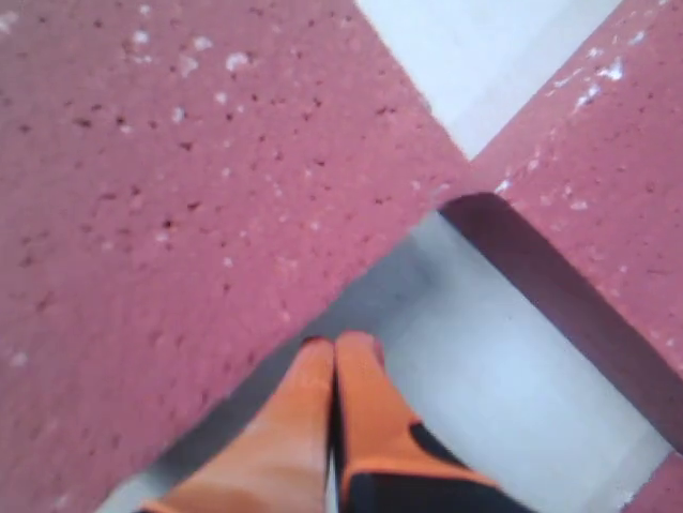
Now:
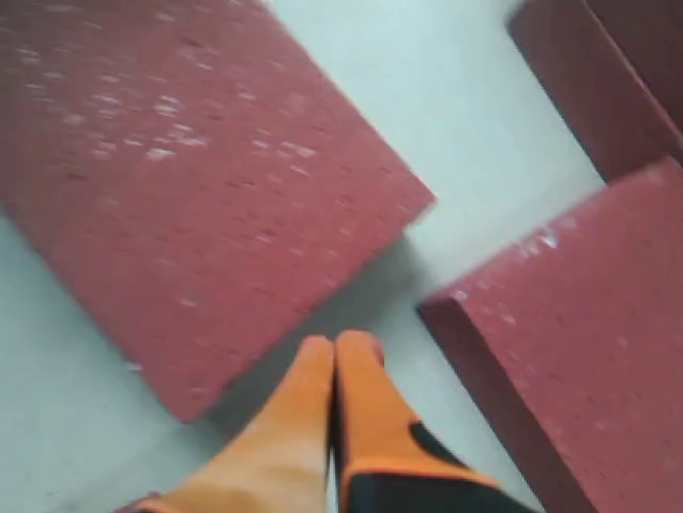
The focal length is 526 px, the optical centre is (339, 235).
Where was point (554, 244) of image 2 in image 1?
[618, 74]
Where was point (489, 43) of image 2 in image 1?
out of view
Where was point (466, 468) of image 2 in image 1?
on the gripper
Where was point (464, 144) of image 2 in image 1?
out of view
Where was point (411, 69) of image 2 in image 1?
out of view
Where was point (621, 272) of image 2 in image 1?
out of view
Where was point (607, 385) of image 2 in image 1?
out of view
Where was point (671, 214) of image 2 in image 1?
out of view
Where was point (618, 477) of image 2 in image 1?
out of view
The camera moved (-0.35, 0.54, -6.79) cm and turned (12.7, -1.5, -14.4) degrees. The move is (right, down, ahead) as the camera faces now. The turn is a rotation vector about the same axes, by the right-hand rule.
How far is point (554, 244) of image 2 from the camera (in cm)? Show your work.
Same point in image 1: (618, 74)
Lens distortion: small
Corrected for the turn = (618, 74) rotated by (-12.7, 1.5, 14.4) degrees = (644, 267)
Shift in x = 644 - 554 = 90 px
Pixels from centre = 644 - 339 = 305 px
Depth = (focal length * move right - pixels from centre * move ahead) / shift = (526 * (-0.35) - 305 * (-6.79)) / 90 = (-184.1 - (-2070.95)) / 90 = 1886.85 / 90 = 21.0 cm
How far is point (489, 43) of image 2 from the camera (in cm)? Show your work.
Same point in image 1: out of view, so can't triangulate
Depth by eye ≈ 28.5 cm
